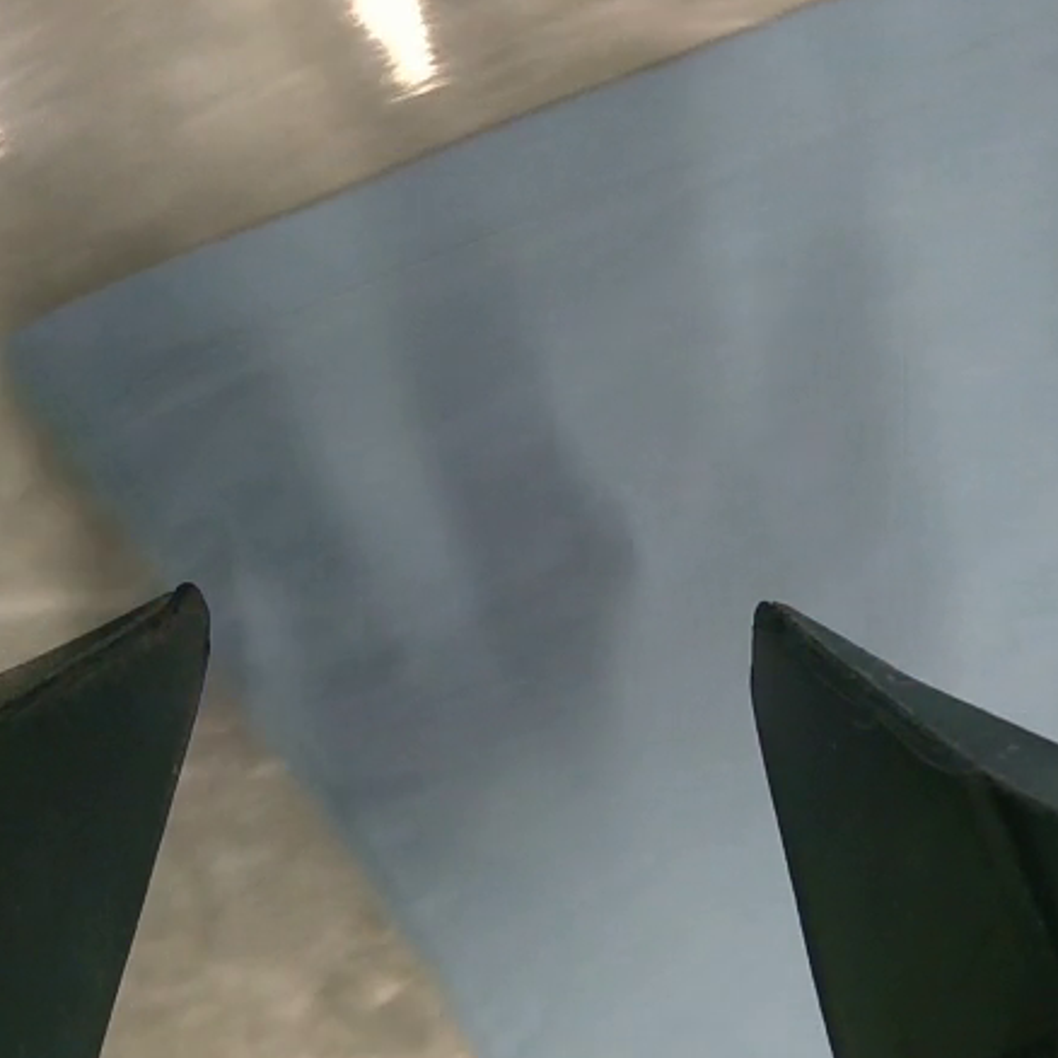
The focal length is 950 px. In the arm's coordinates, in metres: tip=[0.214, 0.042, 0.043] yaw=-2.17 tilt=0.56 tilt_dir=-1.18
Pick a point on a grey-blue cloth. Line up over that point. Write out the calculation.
Grey-blue cloth: at (868, 317)
Spot straight below the gripper: (423, 527)
Error right in the picture ≈ 0.091 m
Error up in the picture ≈ 0.035 m
Picture right, in the arm's axes = (cos(yaw), sin(yaw)) = (cos(-2.17), sin(-2.17)) = (-0.564, -0.826)
Picture up, in the arm's axes = (-sin(yaw), cos(yaw)) = (0.826, -0.564)
Move = error right · picture right + error up · picture up = 0.091 · (-0.564, -0.826) + 0.035 · (0.826, -0.564) = (-0.022, -0.095) m
Goal = tip + move = (0.214, 0.042) + (-0.022, -0.095) = (0.192, -0.053) m
Distance to move = √((-0.022)² + (-0.095)²) = 0.098 m
Lined up to begin with (within 0.02 m)? 0.098 ≥ 0.02, so no
